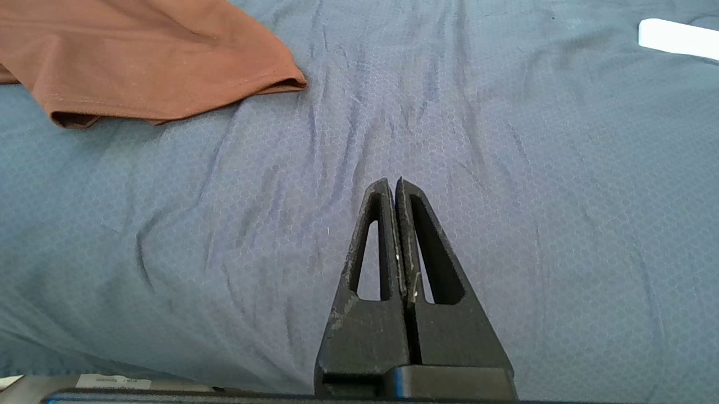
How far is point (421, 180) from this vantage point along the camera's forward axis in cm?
31.3

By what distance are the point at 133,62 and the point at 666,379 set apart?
539mm

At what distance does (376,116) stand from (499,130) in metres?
0.12

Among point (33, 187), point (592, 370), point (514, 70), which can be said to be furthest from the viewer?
point (514, 70)

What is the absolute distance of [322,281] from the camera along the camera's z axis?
0.916 ft

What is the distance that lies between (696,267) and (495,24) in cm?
31.6

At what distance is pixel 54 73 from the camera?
34.0 cm

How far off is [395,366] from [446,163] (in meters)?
0.27

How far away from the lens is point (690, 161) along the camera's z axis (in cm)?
32.3

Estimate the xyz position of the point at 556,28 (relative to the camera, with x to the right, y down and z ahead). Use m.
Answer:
(0.231, -0.206, 0.419)

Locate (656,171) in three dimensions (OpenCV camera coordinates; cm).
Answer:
(26.6, -2.8, 31.9)

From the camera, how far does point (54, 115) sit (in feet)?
1.05

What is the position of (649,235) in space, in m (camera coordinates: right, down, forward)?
(0.238, 0.027, 0.293)

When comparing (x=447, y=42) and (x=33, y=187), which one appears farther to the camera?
(x=447, y=42)

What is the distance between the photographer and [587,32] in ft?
1.37

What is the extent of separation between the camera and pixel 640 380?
0.854 feet

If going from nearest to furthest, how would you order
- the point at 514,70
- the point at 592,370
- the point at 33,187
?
1. the point at 592,370
2. the point at 33,187
3. the point at 514,70

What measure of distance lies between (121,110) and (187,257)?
0.503 feet

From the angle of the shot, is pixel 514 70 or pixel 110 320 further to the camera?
pixel 514 70

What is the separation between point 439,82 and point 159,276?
0.32 m

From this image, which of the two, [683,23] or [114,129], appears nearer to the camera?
[114,129]

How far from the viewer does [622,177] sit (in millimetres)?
316

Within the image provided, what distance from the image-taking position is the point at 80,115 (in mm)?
338
